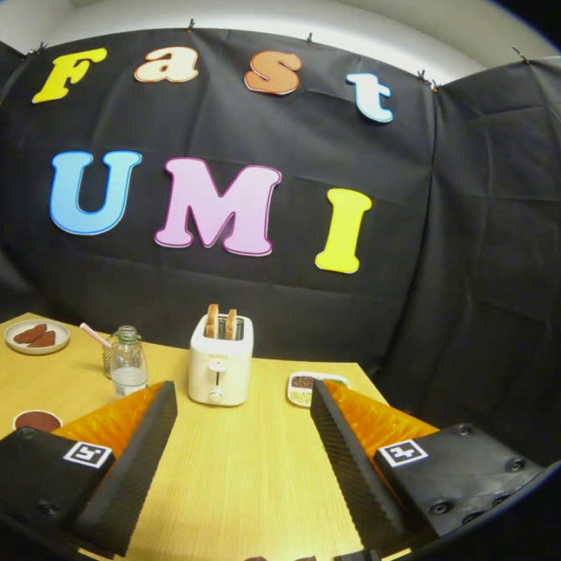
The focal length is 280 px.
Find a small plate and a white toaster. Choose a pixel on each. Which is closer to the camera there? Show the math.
Small plate: at (29, 324), depth ≈ 69.3 cm
White toaster: at (218, 356), depth ≈ 50.3 cm
Depths: 50.3 < 69.3
Closer: white toaster
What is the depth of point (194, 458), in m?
0.34
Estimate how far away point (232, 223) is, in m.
0.81
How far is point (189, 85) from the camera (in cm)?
72.8
